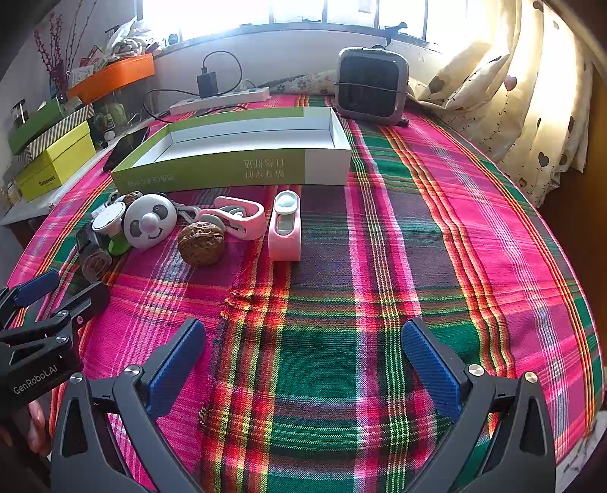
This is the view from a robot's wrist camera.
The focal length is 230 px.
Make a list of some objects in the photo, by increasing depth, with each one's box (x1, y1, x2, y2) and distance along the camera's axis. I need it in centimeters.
1. pink plastic device: [268, 190, 301, 261], 13.2 cm
2. white panda toy: [123, 194, 177, 249], 14.3 cm
3. pink plastic device: [197, 196, 266, 240], 14.3 cm
4. green cardboard box: [112, 107, 351, 193], 25.4 cm
5. black smartphone: [103, 127, 149, 172], 31.3 cm
6. black power adapter: [197, 66, 219, 99], 42.0 cm
7. white power strip: [170, 87, 270, 115], 43.8 cm

